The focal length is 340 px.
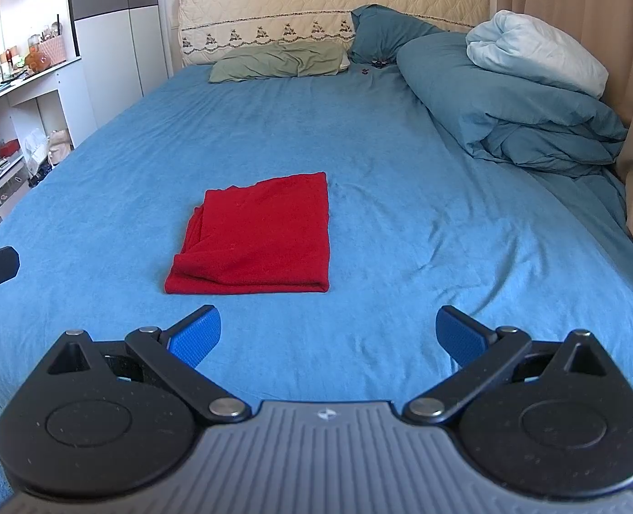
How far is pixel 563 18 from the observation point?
66.2 cm

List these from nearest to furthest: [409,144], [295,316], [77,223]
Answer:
[295,316] → [77,223] → [409,144]

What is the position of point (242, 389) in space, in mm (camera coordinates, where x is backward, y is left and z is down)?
(-343, 80, 144)

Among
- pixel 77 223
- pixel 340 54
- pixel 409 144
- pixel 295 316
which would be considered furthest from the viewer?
pixel 340 54

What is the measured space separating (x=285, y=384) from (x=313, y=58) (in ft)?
4.64

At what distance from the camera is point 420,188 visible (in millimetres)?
648

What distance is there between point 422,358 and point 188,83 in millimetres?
1611

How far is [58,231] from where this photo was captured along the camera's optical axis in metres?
0.56

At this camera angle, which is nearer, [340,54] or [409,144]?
[409,144]

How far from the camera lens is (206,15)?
1509mm

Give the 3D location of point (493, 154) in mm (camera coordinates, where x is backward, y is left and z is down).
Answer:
(-668, -401, -228)

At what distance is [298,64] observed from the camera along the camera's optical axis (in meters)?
1.34

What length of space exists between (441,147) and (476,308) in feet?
1.73

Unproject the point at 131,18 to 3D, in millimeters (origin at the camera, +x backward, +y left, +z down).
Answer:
(-1292, 1024, -1268)

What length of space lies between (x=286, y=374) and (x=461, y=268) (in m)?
0.30

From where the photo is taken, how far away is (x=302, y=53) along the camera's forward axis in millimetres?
1374

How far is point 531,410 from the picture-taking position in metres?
0.05

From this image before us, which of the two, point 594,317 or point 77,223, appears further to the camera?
point 77,223

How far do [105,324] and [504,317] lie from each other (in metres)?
0.54

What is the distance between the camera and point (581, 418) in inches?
1.77

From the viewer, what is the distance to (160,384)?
0.232 feet

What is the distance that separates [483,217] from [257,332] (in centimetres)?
44.5

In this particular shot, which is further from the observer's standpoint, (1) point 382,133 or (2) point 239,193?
(1) point 382,133
